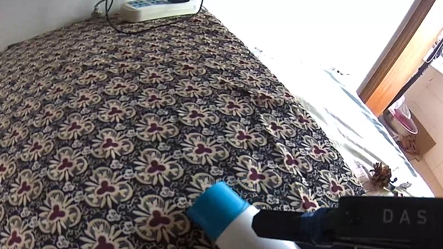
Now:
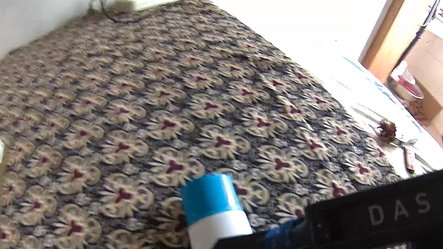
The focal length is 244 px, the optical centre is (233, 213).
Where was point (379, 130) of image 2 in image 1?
[372, 174]
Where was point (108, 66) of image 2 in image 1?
[101, 83]
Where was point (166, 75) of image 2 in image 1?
[160, 104]
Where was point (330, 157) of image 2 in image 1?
hidden
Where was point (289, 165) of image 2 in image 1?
hidden
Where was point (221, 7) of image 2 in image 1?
[227, 27]
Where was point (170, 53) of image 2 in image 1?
[168, 77]
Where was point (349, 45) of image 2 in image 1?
[350, 77]
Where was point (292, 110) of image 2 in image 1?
[289, 160]
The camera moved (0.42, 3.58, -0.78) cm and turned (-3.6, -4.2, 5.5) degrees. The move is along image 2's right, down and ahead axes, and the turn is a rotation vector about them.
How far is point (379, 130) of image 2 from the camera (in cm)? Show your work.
In image 1: (372, 174)
Lens distortion: too large to triangulate
Depth by eye ≈ 42.7 cm
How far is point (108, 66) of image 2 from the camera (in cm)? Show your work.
In image 1: (101, 83)
Lens distortion: too large to triangulate
Depth by eye ≈ 24.9 cm
